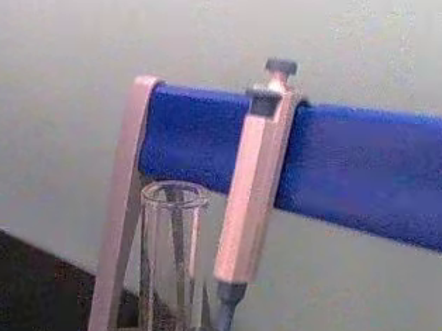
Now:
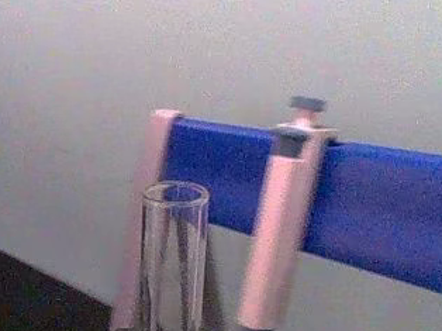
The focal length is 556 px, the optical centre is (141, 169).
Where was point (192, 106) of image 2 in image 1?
[171, 70]
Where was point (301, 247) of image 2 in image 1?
[274, 204]
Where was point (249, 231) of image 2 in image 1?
[226, 191]
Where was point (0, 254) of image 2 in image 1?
out of view
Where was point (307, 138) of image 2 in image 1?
[279, 99]
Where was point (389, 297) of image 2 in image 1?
[362, 258]
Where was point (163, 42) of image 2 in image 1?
[146, 13]
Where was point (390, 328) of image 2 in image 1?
[363, 288]
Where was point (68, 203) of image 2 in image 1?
[54, 175]
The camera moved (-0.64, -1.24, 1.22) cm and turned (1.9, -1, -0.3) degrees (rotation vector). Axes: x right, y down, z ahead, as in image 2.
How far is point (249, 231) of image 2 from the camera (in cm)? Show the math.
Same point in image 1: (226, 191)
Lens distortion: small
Without the rotation = (226, 191) rotated by (-1.9, 1, 0.3) degrees = (236, 210)
Disparity in y = 210 - 231 = -21 px
Pixels from centre = 210 - 169 = 41 px
Depth = (focal length * move down - pixels from centre * move ahead) / disparity = (556 * (-1.24) - 41 * 1.22) / (-21) = (-689.44 - 50.02) / (-21) = -739.46 / (-21) = 35.2 cm
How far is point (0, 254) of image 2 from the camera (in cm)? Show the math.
Same point in image 1: out of view, so can't triangulate
Depth by eye ≈ 85.0 cm
